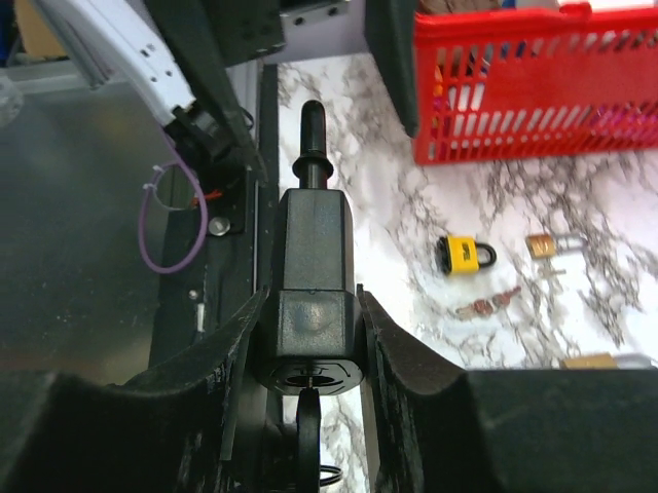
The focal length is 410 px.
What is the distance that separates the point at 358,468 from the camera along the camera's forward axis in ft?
1.337

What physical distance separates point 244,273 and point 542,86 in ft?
1.351

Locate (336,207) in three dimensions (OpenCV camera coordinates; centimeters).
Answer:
(0.1, -1.1, 11.0)

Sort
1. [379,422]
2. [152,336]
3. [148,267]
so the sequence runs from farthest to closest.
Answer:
[148,267]
[152,336]
[379,422]

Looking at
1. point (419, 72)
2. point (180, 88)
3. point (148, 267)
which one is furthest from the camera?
point (148, 267)

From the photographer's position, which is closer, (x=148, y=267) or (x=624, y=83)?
(x=624, y=83)

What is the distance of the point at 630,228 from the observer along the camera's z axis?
1.668 feet

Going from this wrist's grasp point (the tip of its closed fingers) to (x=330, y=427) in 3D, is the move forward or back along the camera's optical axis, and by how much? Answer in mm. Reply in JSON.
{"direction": "forward", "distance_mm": 279}

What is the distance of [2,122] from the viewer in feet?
2.303

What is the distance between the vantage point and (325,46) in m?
0.730

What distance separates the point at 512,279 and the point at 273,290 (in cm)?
45.3

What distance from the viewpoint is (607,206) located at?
1.725 feet

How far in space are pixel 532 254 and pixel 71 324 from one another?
58.9 cm

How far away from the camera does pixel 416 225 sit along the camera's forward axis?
21.14 inches

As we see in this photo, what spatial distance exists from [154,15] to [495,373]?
0.604ft

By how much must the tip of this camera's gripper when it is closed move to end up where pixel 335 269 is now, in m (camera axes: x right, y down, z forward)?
(0.007, -0.014, -0.045)

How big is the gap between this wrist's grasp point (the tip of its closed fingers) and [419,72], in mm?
350

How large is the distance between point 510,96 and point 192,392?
482mm

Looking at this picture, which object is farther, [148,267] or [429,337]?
[148,267]

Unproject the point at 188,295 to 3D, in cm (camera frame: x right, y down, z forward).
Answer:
(-18.3, 6.0, 51.5)

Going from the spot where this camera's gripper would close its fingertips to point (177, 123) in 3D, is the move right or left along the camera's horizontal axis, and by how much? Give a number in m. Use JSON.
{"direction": "left", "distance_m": 0.173}

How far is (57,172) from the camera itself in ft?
2.094

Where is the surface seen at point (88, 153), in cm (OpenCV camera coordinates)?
(-39.6, -15.5, 65.2)

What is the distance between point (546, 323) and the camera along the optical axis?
0.461 metres

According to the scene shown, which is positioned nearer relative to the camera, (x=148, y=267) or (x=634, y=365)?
(x=634, y=365)

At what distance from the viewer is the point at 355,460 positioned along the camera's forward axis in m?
0.411

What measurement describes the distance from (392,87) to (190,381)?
17.9 centimetres
